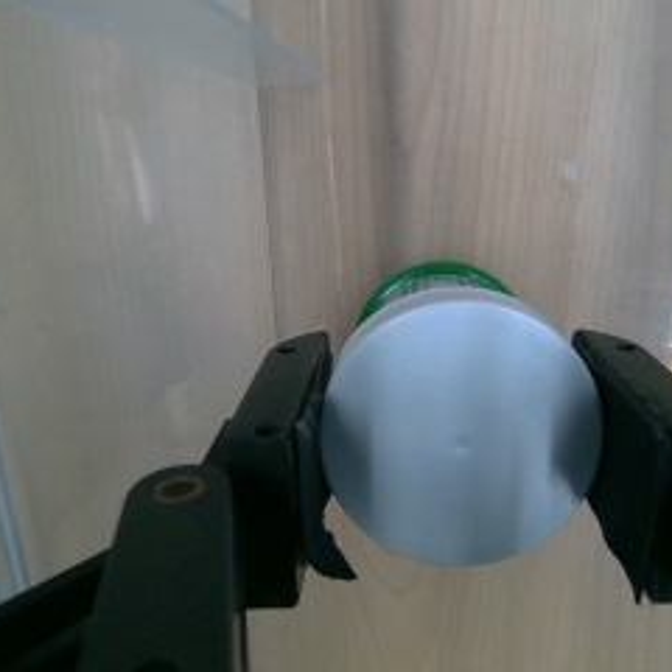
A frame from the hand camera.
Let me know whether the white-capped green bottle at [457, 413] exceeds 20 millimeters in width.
Yes
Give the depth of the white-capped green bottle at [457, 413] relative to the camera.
It's roughly 8.4 centimeters from the lens.
